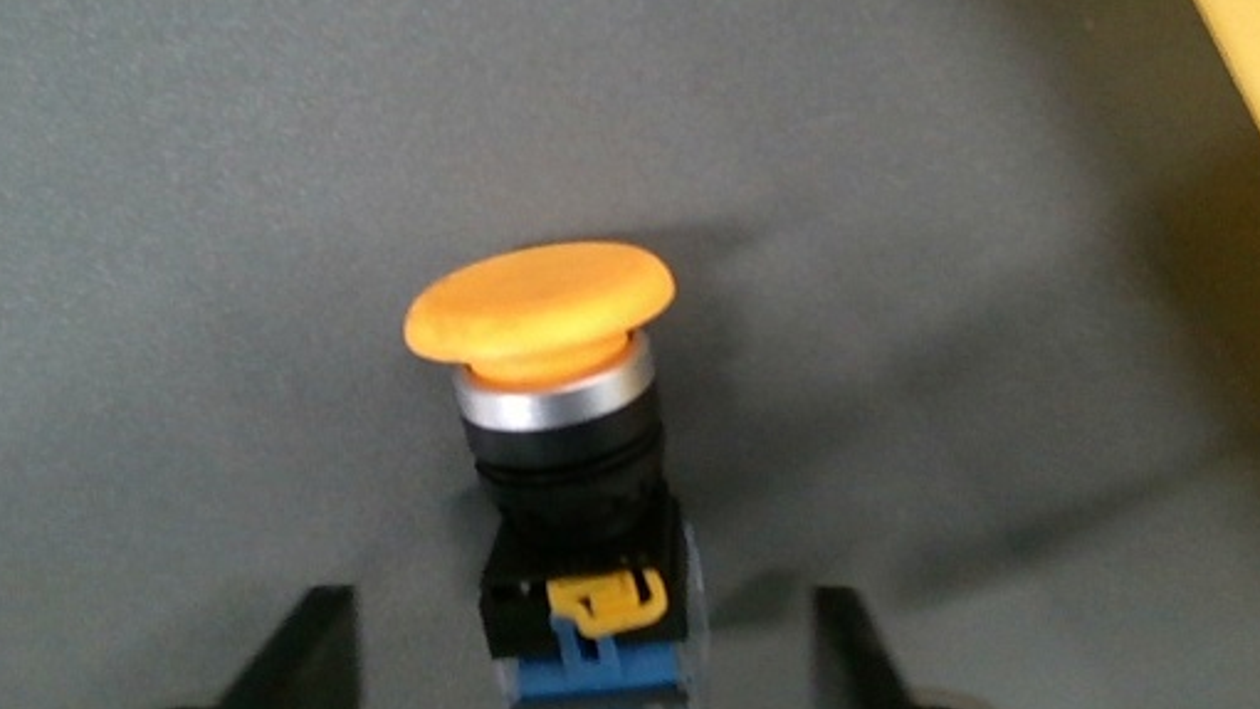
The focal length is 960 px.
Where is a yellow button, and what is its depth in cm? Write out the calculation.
Position in the image: (539, 317)
Endpoints: (409, 344), (673, 291)
Size in pixels = sqrt((673 - 409)**2 + (344 - 291)**2) = 269 px
True size ~ 3.8 cm
Distance = focal length * true size / size in pixels = 960 * 3.8 / 269 = 13.6 cm
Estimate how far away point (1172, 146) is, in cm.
14.4
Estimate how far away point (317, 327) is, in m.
0.160
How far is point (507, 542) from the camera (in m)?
0.143
